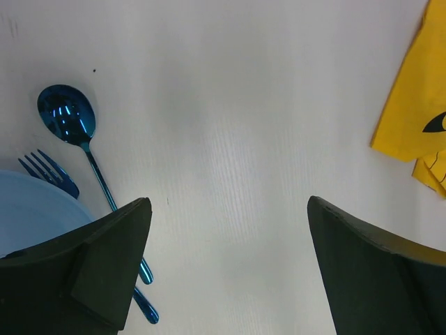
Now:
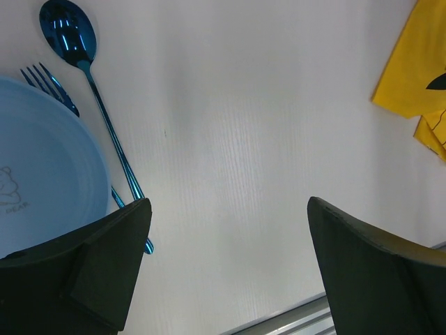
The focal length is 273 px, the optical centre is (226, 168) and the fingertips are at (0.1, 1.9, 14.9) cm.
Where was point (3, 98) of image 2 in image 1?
[1, 191]
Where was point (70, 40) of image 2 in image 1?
[70, 124]
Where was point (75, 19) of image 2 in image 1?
[76, 106]
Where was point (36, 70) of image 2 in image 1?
[35, 157]
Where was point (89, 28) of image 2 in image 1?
[89, 110]
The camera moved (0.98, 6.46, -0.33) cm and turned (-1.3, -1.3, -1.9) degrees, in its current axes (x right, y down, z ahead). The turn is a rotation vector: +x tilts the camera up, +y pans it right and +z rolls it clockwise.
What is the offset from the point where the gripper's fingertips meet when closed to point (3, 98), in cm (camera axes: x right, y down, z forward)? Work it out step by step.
Match in image 1: (1, 191)
Lens distortion: small
With the camera's turn undone = (1, 191) rotated by (1.3, 1.3, 1.9) degrees = (11, 177)
Parallax in y = 177 - 98 = 79 px
Pixels from centre = 177 - 168 = 9 px
Depth = (focal length * move down - pixels from centre * move ahead) / parallax = (273 * 6.46 - 9 * (-0.33)) / 79 = (1763.58 - (-2.97)) / 79 = 1766.55 / 79 = 22.4 cm
Right of the camera ≈ -18.6 cm
Down from the camera ≈ -5.7 cm
From the fingertips = (right, down, depth) - fingertips = (-18.6, -5.7, 22.4) - (0.1, 1.9, 14.9) = (-18.7, -7.6, 7.5) cm
Would closing now pinch that exact spot? no
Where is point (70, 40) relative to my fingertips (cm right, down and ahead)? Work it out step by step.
Match in image 1: (70, 124)
Lens distortion: small
With the camera's turn undone = (70, 124) rotated by (1.3, 1.3, 1.9) degrees = (79, 113)
Parallax in y = 113 - 40 = 73 px
Pixels from centre = 113 - 168 = -55 px
Depth = (focal length * move down - pixels from centre * move ahead) / parallax = (273 * 6.46 - (-55) * (-0.33)) / 73 = (1763.58 - 18.15) / 73 = 1745.43 / 73 = 23.9 cm
Right of the camera ≈ -13.9 cm
Down from the camera ≈ -11.3 cm
From the fingertips = (right, down, depth) - fingertips = (-13.9, -11.3, 23.9) - (0.1, 1.9, 14.9) = (-14.0, -13.2, 9.0) cm
Would closing now pinch that exact spot? no
